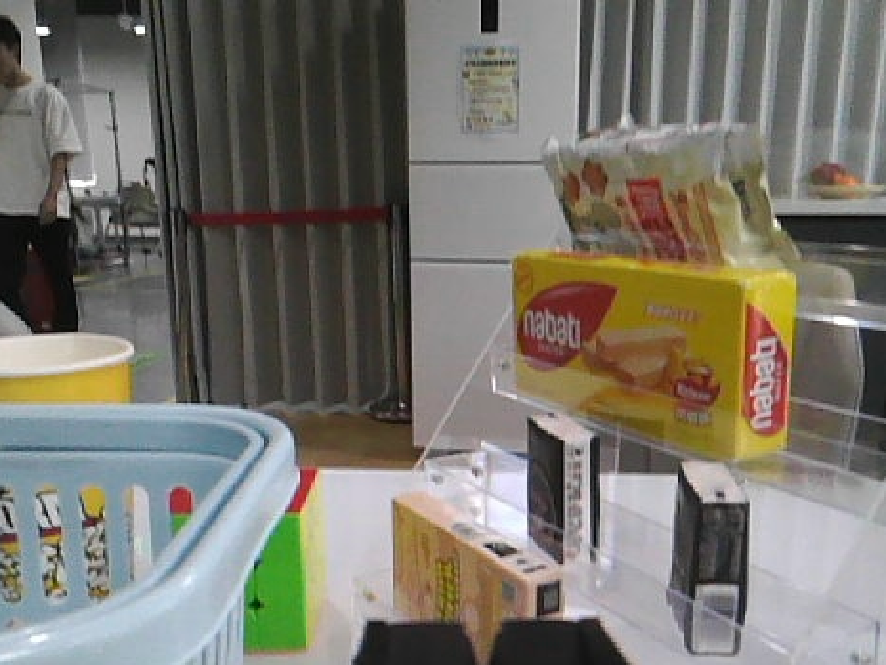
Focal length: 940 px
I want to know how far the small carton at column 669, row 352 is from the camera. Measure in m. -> 0.494 m
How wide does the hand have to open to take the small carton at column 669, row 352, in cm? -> 9.4 cm
